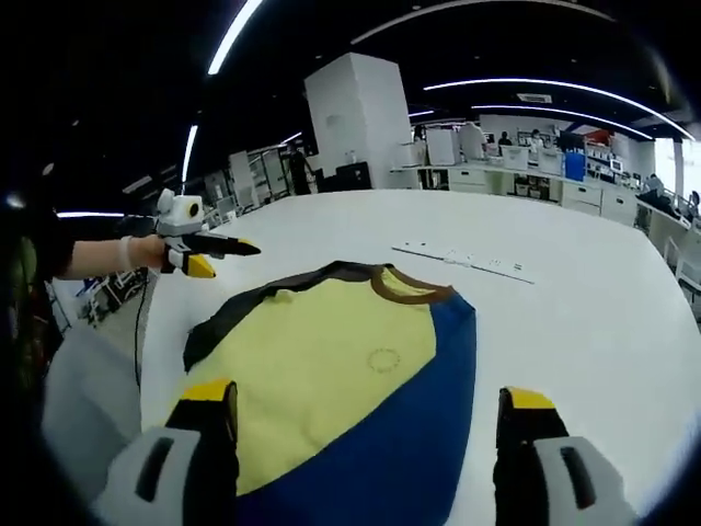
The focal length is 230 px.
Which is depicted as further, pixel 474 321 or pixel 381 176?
pixel 381 176

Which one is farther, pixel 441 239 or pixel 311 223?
pixel 311 223

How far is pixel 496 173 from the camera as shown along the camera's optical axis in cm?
202.6

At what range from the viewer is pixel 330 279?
0.38 metres

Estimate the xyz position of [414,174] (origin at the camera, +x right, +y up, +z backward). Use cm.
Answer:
(68.2, 137.6, -281.2)

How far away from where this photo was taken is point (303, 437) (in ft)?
0.52

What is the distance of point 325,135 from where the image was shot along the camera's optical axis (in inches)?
110.20

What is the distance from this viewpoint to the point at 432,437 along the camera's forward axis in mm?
139

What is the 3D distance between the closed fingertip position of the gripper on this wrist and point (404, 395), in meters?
0.07

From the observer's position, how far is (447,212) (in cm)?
63.1

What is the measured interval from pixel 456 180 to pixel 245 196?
5020 millimetres

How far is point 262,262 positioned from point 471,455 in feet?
1.86

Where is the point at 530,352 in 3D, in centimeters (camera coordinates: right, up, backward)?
(18.0, -8.0, -19.2)

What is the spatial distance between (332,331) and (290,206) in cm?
111.4

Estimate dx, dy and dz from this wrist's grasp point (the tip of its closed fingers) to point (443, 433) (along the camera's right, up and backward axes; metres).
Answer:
(0.050, -0.064, -0.013)

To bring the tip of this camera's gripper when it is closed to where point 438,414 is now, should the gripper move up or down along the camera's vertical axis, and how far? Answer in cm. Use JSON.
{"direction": "down", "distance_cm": 5.4}

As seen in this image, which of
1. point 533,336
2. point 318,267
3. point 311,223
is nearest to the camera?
point 533,336

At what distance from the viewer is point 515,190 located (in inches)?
140.41

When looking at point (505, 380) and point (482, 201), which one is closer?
point (505, 380)

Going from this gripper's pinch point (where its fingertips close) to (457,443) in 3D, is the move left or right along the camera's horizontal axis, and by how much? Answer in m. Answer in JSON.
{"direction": "right", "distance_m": 0.059}

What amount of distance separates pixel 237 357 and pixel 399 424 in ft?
0.67

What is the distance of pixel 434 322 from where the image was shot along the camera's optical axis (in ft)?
0.85

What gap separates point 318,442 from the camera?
15.5cm

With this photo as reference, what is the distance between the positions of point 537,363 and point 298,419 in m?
0.24

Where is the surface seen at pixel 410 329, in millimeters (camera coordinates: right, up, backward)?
(54, -59, -256)

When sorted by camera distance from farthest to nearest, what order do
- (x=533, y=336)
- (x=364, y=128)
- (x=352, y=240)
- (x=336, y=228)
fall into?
(x=364, y=128)
(x=336, y=228)
(x=352, y=240)
(x=533, y=336)

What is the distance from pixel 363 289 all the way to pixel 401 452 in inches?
9.47
